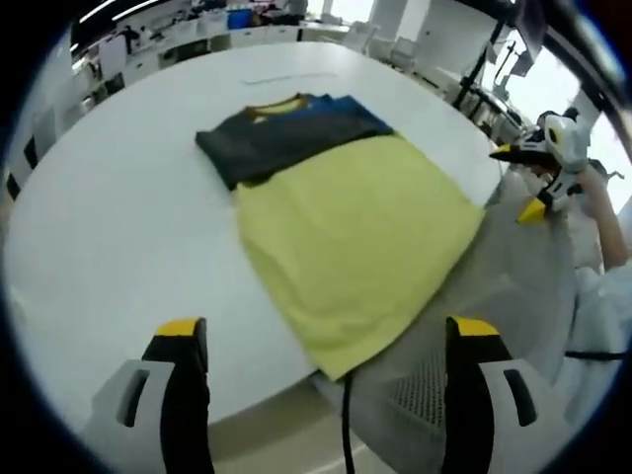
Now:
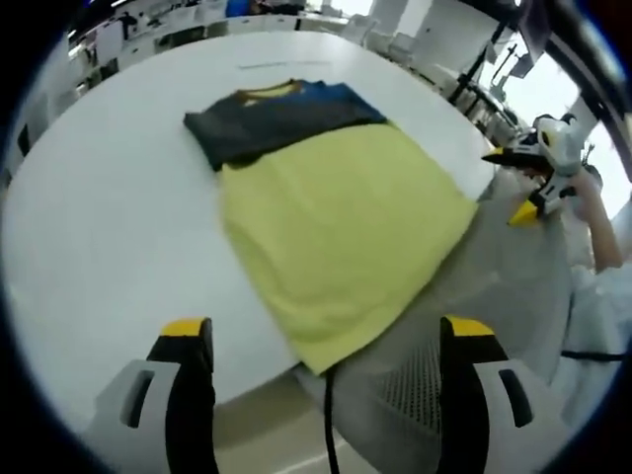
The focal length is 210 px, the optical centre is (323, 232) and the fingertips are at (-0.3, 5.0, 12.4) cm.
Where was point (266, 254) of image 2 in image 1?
[282, 271]
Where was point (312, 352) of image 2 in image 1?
[329, 359]
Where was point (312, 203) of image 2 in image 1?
[323, 218]
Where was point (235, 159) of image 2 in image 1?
[248, 178]
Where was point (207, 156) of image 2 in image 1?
[222, 175]
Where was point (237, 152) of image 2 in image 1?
[250, 172]
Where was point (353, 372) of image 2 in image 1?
[368, 379]
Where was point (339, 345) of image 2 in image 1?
[353, 352]
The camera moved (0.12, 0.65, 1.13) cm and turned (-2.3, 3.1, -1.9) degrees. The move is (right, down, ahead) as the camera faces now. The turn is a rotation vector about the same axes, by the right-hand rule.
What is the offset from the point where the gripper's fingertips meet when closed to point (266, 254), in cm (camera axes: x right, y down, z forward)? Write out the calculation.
In image 1: (282, 271)
Lens distortion: small
Corrected for the turn = (282, 271) rotated by (2.3, -3.1, 1.9) degrees = (269, 261)
Disparity in y = 261 - 254 = 7 px, too small to triangulate
Depth by eye ≈ 19.1 cm
Right of the camera ≈ -5.4 cm
Down from the camera ≈ 2.1 cm
From the fingertips = (right, down, depth) - fingertips = (-5.4, 2.1, 19.1) - (-0.3, 5.0, 12.4) = (-5.1, -2.9, 6.7) cm
Between the fingers? no
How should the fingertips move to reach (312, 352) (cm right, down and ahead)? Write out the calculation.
In image 1: (329, 359)
Lens distortion: too large to triangulate
Depth by eye ≈ 15.9 cm
Right of the camera ≈ -0.9 cm
Down from the camera ≈ 10.3 cm
From the fingertips = (right, down, depth) - fingertips = (-0.9, 10.3, 15.9) - (-0.3, 5.0, 12.4) = (-0.6, 5.3, 3.5) cm
Between the fingers? no
